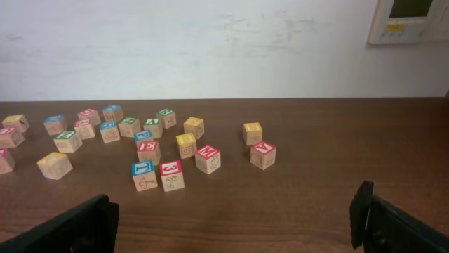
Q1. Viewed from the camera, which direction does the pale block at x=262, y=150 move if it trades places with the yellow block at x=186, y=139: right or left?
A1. left

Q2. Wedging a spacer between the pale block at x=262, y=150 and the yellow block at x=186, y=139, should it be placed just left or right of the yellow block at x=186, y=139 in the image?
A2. right

